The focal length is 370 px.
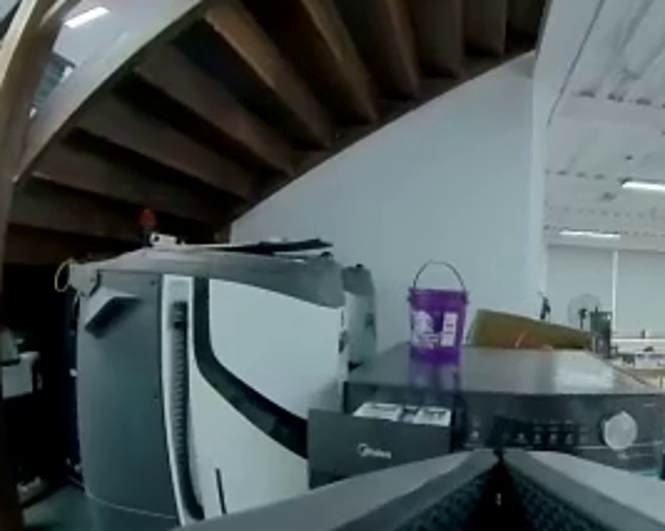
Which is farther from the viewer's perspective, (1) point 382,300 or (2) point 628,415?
(1) point 382,300

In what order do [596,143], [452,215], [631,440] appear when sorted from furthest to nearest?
[596,143]
[452,215]
[631,440]

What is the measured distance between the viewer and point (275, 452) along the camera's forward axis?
2.783ft

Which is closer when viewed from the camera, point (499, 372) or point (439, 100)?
point (499, 372)

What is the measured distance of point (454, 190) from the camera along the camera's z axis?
1.98 meters

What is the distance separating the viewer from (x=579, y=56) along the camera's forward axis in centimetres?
157.3

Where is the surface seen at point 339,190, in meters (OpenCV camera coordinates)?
(0.032, -0.419, 2.174)

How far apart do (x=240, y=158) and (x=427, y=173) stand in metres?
1.01

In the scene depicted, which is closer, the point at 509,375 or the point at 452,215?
the point at 509,375

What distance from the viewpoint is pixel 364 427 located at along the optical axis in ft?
1.64

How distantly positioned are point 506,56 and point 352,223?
52.22 inches

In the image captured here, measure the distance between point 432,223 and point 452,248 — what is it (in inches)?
6.98

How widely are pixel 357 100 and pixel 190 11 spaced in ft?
3.23

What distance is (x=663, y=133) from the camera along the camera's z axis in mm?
2084

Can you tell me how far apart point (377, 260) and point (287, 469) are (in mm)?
1389

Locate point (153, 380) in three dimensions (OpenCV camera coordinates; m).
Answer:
(-0.417, 0.251, 0.883)

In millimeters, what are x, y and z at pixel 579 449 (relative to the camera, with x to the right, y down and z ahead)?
(381, 320, 492)

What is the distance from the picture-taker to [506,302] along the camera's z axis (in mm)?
1877

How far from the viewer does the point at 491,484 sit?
9.4cm

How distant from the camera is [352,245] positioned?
2140 millimetres

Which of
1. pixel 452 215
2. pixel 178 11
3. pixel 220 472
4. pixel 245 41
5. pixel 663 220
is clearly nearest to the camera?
pixel 220 472

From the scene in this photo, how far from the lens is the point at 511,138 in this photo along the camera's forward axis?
191.1cm

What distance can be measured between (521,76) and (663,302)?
419.0cm
